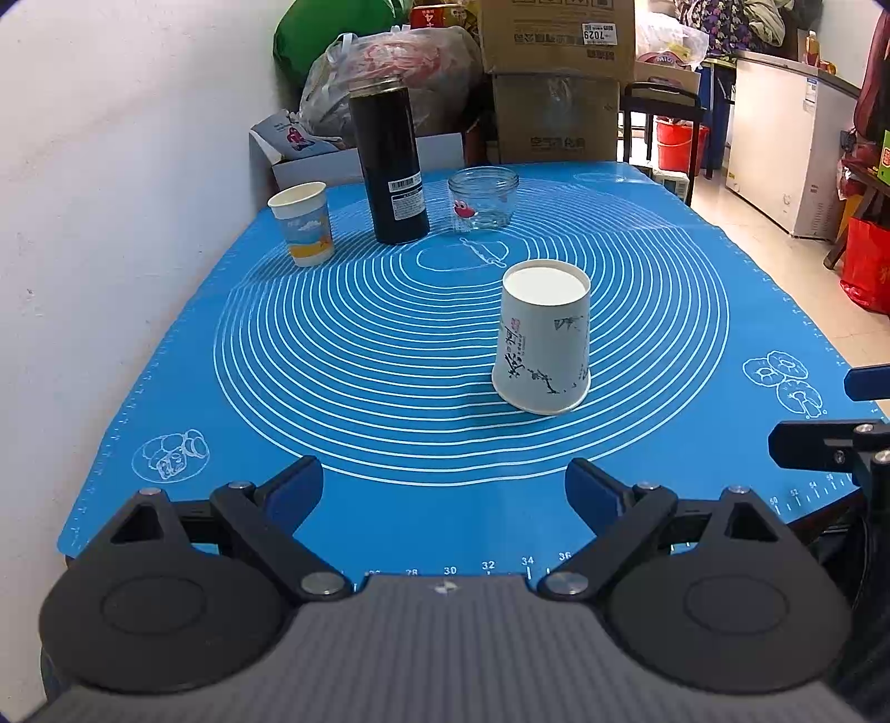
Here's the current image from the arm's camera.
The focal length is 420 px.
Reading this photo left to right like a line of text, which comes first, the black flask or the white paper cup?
The black flask
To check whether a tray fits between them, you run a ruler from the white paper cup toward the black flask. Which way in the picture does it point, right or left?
Left
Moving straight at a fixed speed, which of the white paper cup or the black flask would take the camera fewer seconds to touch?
The white paper cup
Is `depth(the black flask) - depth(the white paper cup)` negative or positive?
Positive
